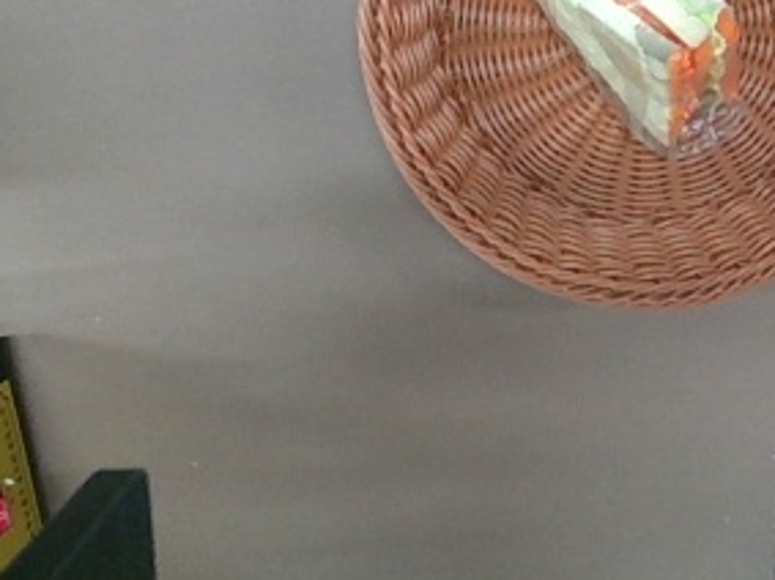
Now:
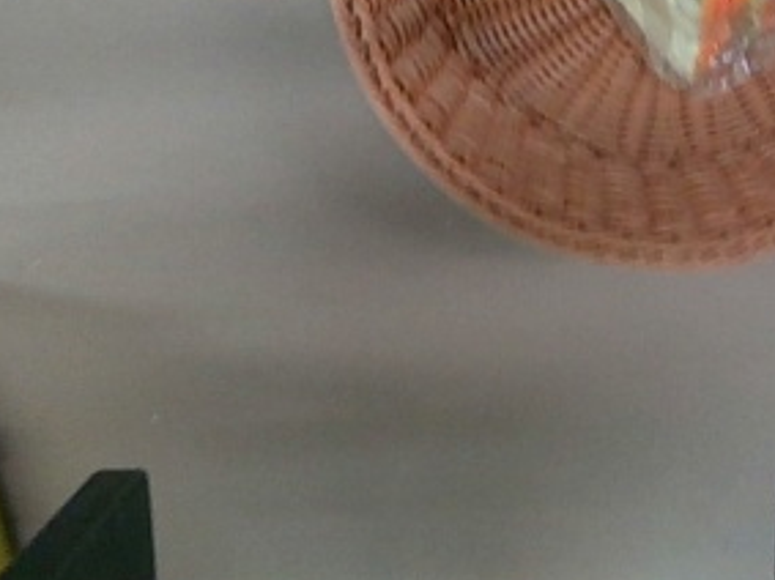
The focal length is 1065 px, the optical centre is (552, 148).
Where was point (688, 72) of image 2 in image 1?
[663, 135]
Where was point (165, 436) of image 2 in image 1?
[201, 480]
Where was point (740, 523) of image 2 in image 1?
[726, 560]
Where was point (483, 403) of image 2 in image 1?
[491, 445]
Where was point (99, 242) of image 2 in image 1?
[154, 298]
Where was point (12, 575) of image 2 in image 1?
on the gripper
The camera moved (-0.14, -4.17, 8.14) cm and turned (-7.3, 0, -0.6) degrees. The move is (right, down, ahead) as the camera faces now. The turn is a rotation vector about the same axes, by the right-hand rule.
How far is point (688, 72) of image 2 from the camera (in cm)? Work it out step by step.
Match in image 1: (663, 135)
Lens distortion: small
Corrected for the turn = (663, 135) rotated by (7.3, 0, 0.6) degrees = (665, 0)
Parallax in y = 0 - 72 = -72 px
Pixels from centre = 0 - 148 = -148 px
Depth = (focal length * move down - pixels from centre * move ahead) / parallax = (1065 * (-4.17) - (-148) * 8.14) / (-72) = (-4441.05 - (-1204.72)) / (-72) = -3236.33 / (-72) = 44.9 cm
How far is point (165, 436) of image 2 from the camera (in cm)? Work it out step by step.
Match in image 1: (201, 480)
Lens distortion: small
Corrected for the turn = (201, 480) rotated by (7.3, 0, 0.6) degrees = (209, 333)
Parallax in y = 333 - 436 = -103 px
Pixels from centre = 333 - 148 = 185 px
Depth = (focal length * move down - pixels from centre * move ahead) / parallax = (1065 * (-4.17) - 185 * 8.14) / (-103) = (-4441.05 - 1505.9) / (-103) = -5946.95 / (-103) = 57.7 cm
